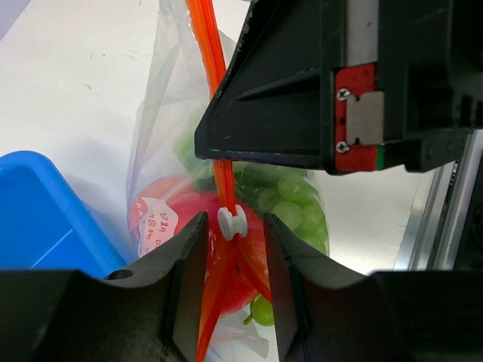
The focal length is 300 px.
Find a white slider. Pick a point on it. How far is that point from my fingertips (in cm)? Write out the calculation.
Where the fingertips would meet: at (238, 222), depth ≈ 14.9 cm
White slider: at (230, 224), depth ≈ 14.5 cm
Forward = object depth − fingertip depth = 14.5 − 14.9 = -0.4 cm
Right of the fingertips ≈ -0.4 cm
Down from the fingertips ≈ 0.1 cm
Straight-line distance = √(forward² + right² + down²) = √((-0.4)² + (-0.4)² + 0.1²) = 0.6 cm
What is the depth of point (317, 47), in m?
0.08
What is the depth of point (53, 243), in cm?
36.9
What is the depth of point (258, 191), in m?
0.19
